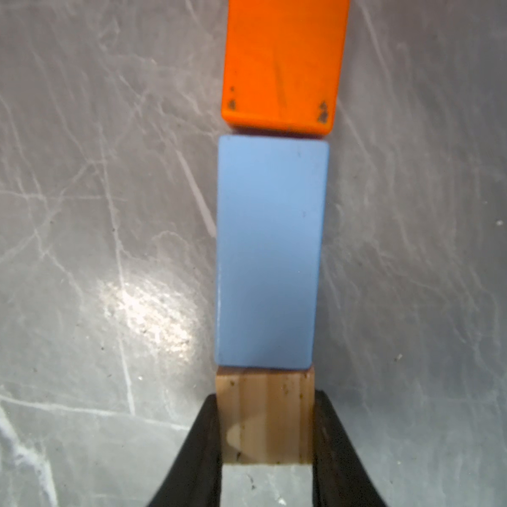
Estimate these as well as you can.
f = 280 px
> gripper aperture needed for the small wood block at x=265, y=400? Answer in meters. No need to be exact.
about 0.03 meters
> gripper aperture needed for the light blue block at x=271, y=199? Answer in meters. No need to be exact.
about 0.03 meters
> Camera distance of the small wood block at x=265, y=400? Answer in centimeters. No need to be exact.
about 8 centimeters
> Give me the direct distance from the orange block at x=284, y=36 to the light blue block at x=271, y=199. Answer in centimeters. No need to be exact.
about 4 centimeters
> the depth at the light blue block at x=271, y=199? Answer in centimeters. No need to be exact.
about 8 centimeters
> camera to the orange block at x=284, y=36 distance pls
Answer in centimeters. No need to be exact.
about 7 centimeters
